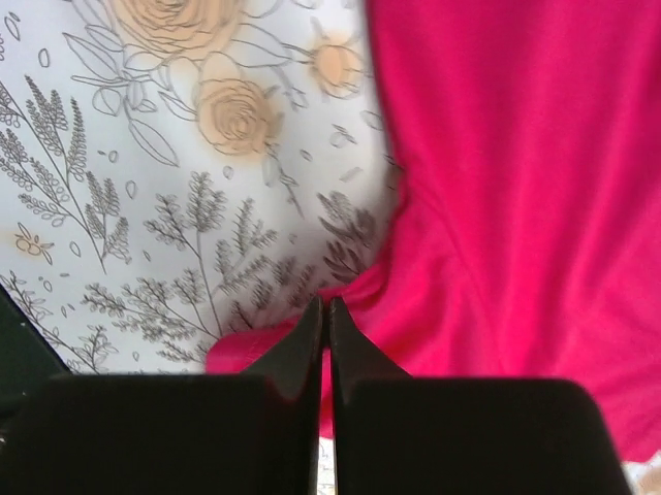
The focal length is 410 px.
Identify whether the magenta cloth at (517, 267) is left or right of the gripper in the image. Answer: My answer: right.
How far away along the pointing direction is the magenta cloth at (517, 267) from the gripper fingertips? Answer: Around 33 mm forward.
